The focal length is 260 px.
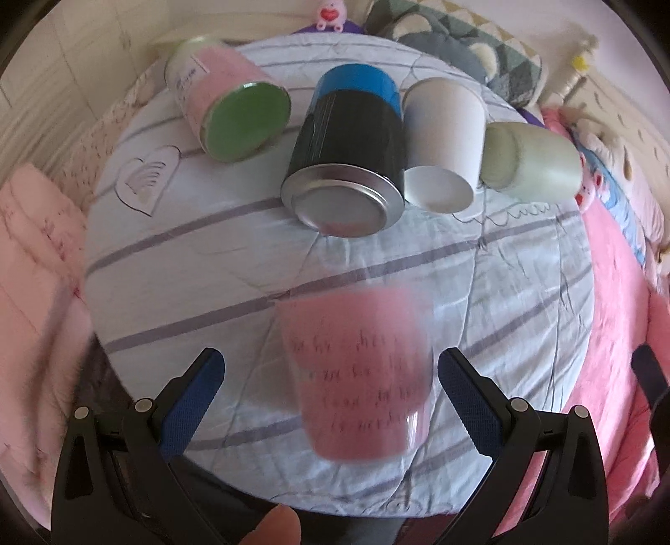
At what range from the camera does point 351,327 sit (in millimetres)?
85

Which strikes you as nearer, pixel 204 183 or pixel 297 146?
pixel 297 146

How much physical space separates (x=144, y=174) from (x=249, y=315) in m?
0.144

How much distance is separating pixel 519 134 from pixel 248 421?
27.1 cm

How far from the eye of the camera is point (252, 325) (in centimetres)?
13.4

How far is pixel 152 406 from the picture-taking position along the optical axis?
0.064 meters

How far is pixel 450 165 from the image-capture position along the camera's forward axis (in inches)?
5.13

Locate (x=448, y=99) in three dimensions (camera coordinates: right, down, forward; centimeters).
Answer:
(8.3, -12.2, 13.5)

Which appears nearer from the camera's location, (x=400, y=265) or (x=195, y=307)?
(x=195, y=307)

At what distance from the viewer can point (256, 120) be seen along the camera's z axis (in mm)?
145

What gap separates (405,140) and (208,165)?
0.138 m

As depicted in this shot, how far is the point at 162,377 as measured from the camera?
0.118 meters

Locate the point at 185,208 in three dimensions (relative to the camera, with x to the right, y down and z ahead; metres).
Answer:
(-0.095, -0.045, 0.149)

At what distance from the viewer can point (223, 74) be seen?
0.114 metres

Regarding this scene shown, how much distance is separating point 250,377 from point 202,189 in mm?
124

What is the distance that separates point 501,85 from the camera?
1.830 ft

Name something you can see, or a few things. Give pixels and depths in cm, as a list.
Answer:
- pink cup [358, 377]: 8.3 cm
- black can [348, 155]: 10.7 cm
- white paper cup [444, 134]: 13.3 cm

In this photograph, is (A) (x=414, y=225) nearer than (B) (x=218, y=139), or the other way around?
(B) (x=218, y=139)
